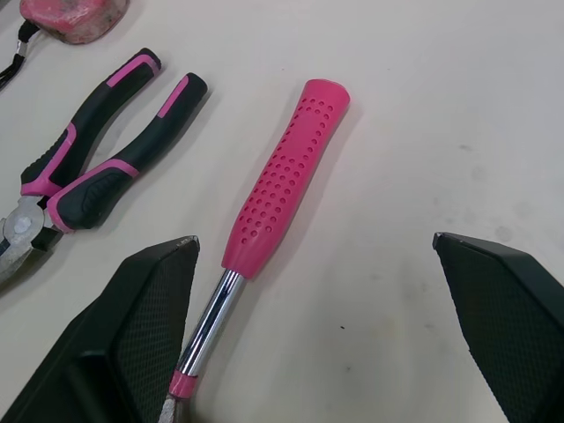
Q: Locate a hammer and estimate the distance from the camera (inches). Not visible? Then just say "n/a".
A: x=273, y=193, 6 in
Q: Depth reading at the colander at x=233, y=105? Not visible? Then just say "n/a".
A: n/a
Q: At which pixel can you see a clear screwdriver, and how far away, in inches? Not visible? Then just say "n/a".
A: n/a
